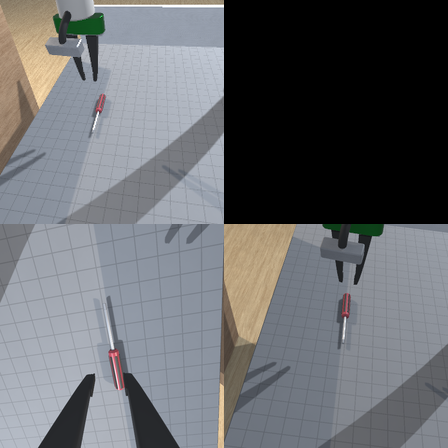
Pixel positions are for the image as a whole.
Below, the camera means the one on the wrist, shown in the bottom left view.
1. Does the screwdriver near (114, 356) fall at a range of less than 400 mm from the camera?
yes
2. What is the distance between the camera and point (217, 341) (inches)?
9.4 in
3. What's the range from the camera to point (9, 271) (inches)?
8.8 in
